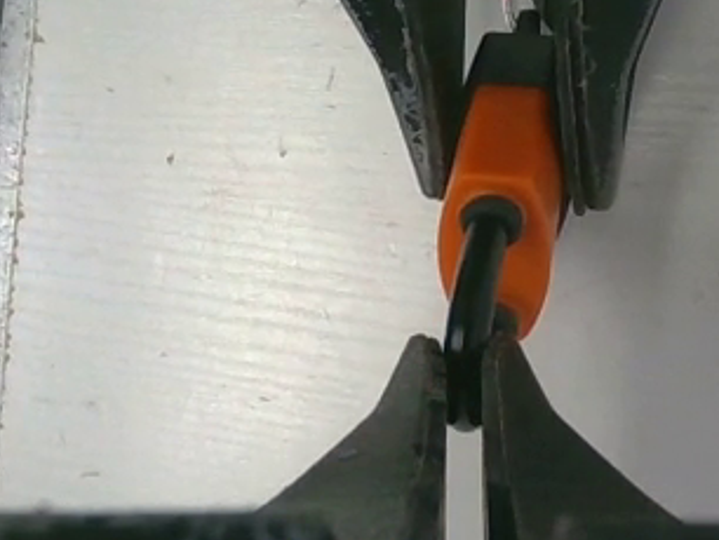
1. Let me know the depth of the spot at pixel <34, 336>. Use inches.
9.7 in
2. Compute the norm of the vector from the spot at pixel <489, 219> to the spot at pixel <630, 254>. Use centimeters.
7.3 cm
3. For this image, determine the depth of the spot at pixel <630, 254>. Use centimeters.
20.5 cm
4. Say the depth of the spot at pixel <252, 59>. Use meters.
0.227 m
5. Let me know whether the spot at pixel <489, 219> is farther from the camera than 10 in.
Nope
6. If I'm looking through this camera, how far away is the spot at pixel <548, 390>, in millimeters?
212 mm
